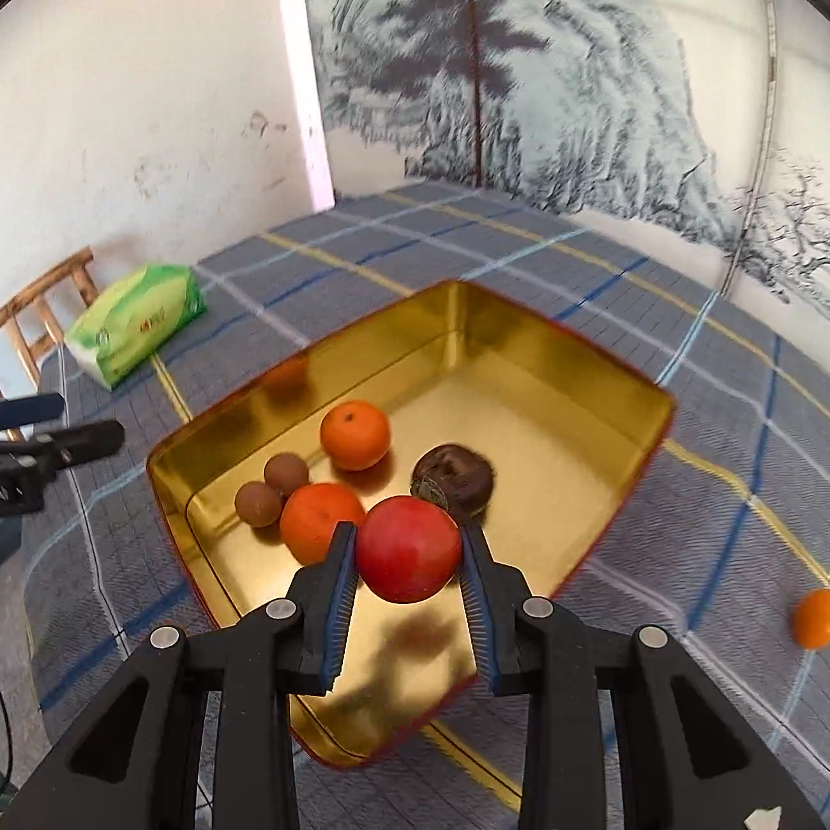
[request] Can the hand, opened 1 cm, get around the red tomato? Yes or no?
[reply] no
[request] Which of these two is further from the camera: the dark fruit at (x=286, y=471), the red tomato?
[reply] the dark fruit
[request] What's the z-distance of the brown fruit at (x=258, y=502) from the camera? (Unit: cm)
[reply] 18.5 cm
